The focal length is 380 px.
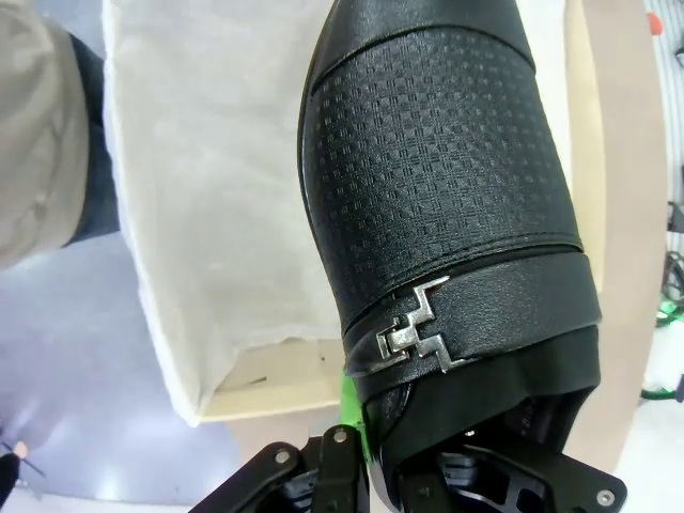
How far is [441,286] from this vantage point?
91 mm

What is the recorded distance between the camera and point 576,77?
319mm

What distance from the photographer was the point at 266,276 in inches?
14.02

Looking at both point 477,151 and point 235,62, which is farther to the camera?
point 235,62

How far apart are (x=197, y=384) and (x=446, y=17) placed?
27.6cm

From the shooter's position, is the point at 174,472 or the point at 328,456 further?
the point at 174,472

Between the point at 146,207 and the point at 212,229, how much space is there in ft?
0.339

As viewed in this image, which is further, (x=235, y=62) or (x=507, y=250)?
(x=235, y=62)

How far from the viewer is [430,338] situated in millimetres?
90

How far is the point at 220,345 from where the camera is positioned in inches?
13.01

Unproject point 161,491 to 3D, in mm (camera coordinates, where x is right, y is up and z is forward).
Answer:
(-921, -1052, 1540)

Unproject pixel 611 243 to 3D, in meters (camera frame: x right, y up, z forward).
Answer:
(0.319, 0.041, 0.394)

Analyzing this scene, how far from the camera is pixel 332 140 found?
107 mm

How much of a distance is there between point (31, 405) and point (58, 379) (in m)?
0.313

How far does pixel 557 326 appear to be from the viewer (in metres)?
0.085

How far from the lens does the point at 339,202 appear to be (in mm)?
107

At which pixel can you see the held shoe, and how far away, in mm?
(449, 214), 93 mm

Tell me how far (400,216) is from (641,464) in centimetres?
168.8

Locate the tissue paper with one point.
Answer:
[226, 172]
